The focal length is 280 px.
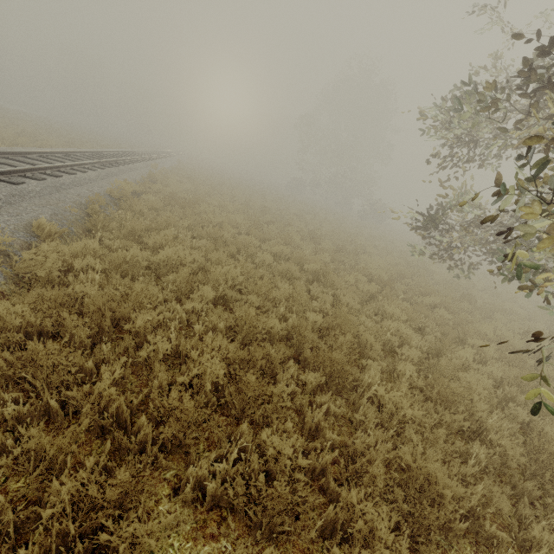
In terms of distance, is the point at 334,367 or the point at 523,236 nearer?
the point at 523,236

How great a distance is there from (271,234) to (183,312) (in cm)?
733

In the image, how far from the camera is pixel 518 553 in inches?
116

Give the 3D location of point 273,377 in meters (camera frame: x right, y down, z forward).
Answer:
(-0.06, 1.58, 4.35)

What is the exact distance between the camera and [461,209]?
7305 mm

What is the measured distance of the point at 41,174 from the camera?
29.2 ft

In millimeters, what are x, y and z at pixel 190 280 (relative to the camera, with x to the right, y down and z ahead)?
(-1774, 79, 5648)

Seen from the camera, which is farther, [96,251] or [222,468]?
[96,251]

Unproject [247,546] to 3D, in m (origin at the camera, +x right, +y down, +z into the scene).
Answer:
(-0.25, 2.29, 2.35)

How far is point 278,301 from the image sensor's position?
5.71 meters

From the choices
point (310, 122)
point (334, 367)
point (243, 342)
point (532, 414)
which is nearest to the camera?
point (532, 414)

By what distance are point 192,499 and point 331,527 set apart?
1303mm

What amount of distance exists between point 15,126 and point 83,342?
23.5 m

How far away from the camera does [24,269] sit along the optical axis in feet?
14.9

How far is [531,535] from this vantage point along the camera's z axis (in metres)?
2.83

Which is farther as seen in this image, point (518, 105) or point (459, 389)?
point (518, 105)

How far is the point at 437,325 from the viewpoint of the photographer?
26.0ft

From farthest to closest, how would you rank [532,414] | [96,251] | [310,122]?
[310,122]
[96,251]
[532,414]

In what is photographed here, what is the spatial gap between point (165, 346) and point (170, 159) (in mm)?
33659

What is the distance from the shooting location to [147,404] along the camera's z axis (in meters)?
3.30

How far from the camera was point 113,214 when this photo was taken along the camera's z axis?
29.1 feet
